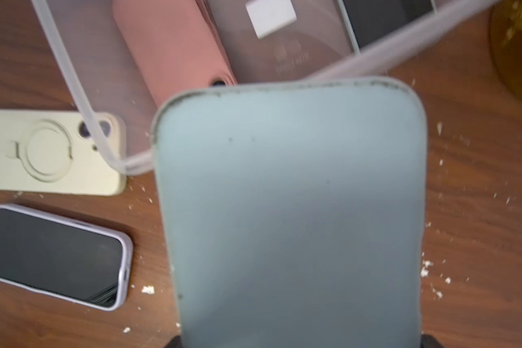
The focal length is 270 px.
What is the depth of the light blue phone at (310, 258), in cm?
7.3
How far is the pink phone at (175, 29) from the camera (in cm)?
27.0
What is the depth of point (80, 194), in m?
0.272
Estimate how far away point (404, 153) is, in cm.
6.9
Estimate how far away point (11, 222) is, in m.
0.280
